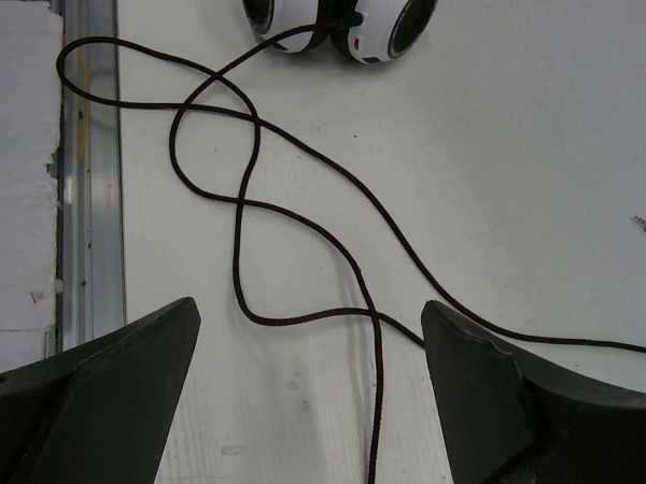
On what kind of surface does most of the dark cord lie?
On a white surface.
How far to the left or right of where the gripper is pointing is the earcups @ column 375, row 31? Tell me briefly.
Maybe 4.3 cm right.
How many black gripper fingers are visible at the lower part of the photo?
There are two black gripper fingers.
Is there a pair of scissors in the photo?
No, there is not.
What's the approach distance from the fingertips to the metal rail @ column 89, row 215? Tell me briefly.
Approx. 13.0 cm.
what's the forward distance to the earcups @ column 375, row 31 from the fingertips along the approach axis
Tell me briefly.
Approx. 27.2 cm.
